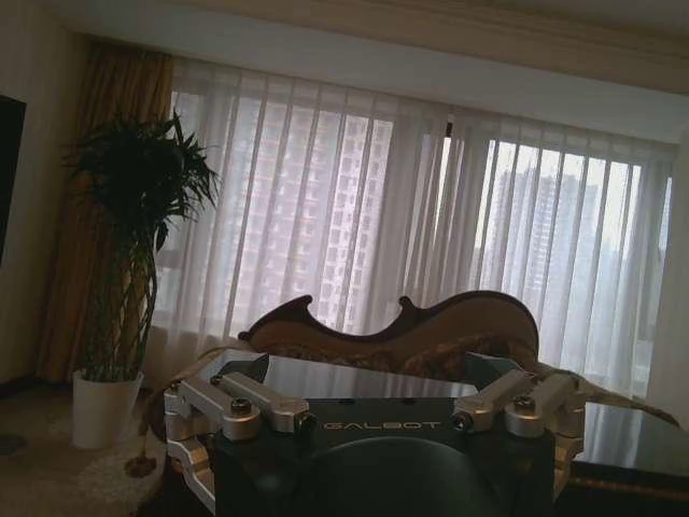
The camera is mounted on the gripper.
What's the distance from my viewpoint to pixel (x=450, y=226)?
3.05 metres
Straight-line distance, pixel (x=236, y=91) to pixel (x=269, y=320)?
1.68 metres
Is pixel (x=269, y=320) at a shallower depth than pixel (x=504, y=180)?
yes
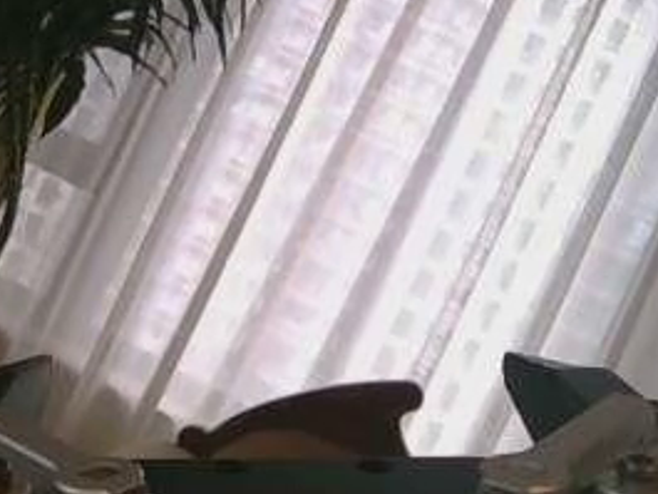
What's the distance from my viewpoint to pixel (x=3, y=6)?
1.74 metres
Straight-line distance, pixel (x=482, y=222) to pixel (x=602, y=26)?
0.56 metres
